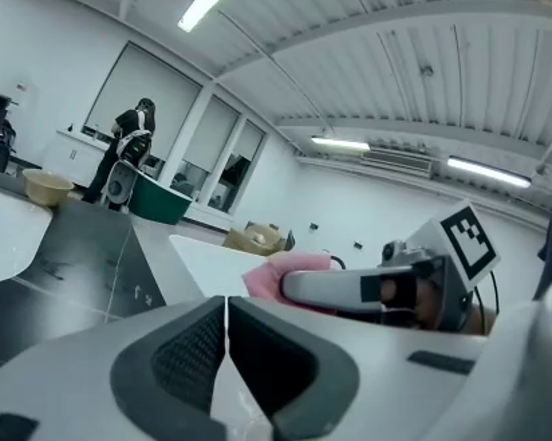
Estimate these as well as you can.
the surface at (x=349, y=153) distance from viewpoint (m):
4.6
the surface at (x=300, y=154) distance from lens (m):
5.5
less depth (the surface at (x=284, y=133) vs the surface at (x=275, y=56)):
surface at (x=275, y=56)
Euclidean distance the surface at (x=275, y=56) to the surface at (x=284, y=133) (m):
2.6
